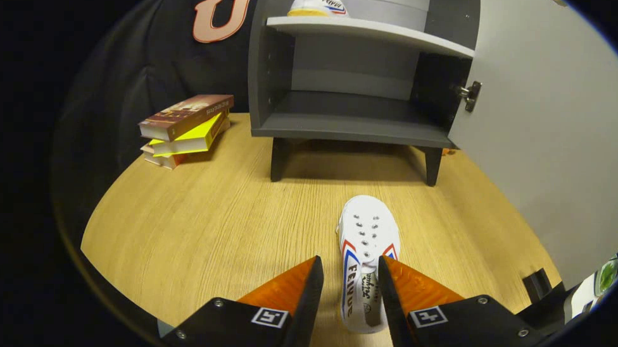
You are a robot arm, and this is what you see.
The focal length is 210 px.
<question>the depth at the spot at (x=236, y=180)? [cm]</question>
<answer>39.0</answer>
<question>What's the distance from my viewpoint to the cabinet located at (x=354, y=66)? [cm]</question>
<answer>44.9</answer>
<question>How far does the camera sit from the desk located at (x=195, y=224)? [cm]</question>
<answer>29.7</answer>
